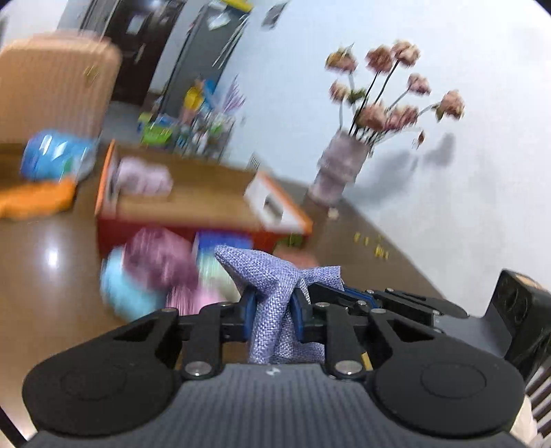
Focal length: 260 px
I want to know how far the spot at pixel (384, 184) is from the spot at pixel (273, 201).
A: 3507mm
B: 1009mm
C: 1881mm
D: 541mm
D: 541mm

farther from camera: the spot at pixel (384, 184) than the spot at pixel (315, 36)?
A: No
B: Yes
A: No

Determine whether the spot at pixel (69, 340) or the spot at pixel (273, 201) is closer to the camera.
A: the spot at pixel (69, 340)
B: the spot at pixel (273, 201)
A: the spot at pixel (69, 340)

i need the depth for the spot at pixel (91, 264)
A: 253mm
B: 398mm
A: 253mm

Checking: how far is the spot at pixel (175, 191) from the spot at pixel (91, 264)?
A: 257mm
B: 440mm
A: 257mm

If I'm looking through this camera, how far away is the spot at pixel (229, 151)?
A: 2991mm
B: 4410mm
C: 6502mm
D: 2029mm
D: 2029mm

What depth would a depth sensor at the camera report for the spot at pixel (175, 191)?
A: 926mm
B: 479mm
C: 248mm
B: 479mm

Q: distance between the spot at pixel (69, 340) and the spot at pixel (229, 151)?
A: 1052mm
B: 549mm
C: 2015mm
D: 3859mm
C: 2015mm

